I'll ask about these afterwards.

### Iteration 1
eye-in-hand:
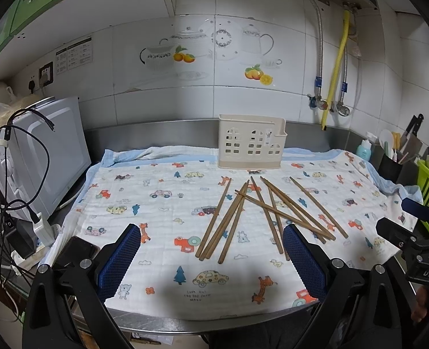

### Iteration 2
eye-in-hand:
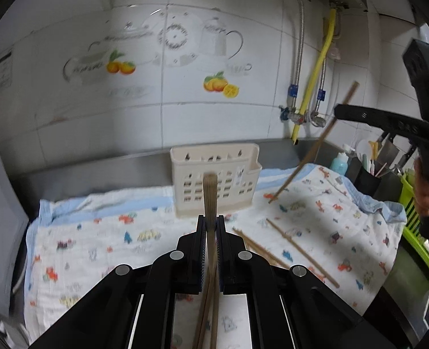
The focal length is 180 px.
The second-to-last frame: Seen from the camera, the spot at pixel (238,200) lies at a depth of 377mm.

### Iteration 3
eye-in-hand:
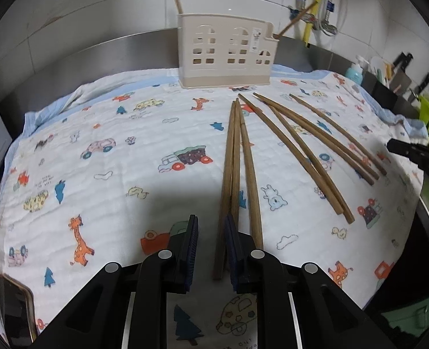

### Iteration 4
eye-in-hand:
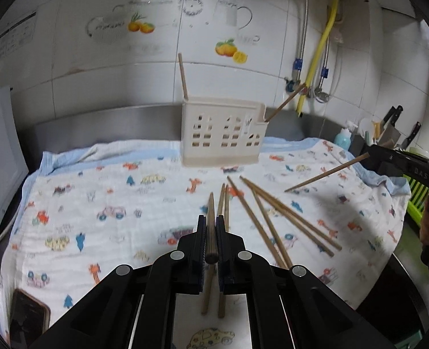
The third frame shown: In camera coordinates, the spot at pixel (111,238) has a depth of 118mm.

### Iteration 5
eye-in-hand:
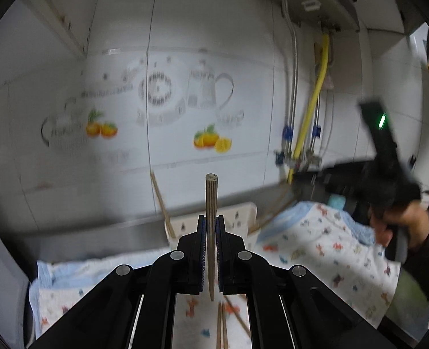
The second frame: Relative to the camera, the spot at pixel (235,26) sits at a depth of 325mm.
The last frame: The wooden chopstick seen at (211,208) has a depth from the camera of 112mm.

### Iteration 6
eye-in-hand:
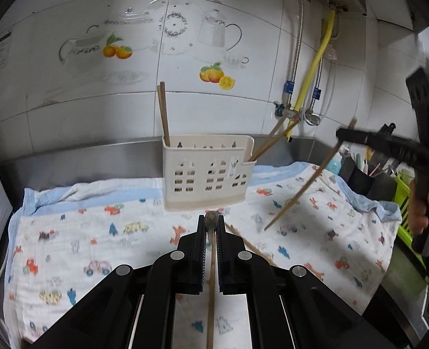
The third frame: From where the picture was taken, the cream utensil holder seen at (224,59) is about 266mm away.
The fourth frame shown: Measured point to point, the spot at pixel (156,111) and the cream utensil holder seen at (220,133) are 172mm apart.
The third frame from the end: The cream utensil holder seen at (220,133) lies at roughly 358mm from the camera.
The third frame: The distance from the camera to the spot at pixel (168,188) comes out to 154mm.
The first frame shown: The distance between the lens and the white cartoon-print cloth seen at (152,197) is 383mm.
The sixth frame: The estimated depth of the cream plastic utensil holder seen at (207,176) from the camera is 338mm.
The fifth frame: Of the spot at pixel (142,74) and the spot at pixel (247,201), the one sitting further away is the spot at pixel (247,201).
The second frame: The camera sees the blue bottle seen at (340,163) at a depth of 534mm.
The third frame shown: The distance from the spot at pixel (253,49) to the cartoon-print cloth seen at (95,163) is 315mm.
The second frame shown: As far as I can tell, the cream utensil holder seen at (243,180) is 377mm from the camera.
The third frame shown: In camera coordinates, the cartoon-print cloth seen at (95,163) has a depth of 168mm.
